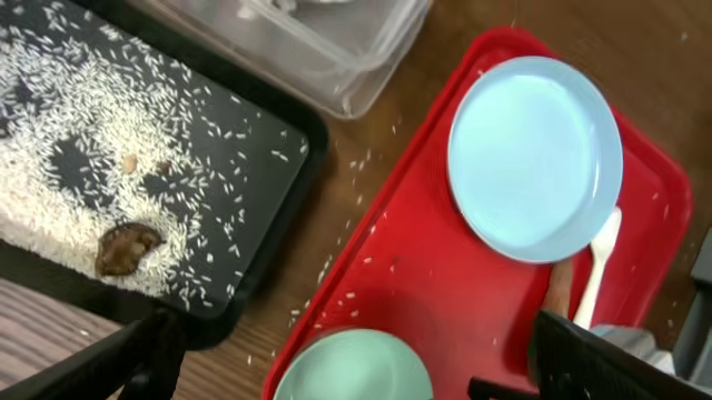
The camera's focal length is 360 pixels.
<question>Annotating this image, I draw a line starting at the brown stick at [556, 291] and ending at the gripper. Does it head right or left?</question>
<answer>Left</answer>
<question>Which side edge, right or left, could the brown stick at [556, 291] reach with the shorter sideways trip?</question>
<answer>Right</answer>
